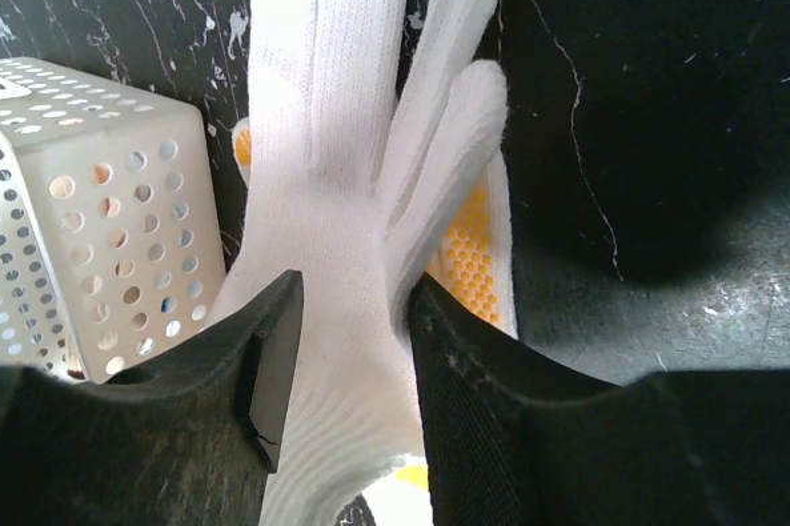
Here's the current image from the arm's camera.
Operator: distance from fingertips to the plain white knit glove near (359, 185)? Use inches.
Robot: Roughly 1.5 in.
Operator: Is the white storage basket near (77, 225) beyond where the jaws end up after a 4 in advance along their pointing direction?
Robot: No.
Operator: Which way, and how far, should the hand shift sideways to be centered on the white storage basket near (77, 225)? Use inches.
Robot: Something like 4.3 in left.
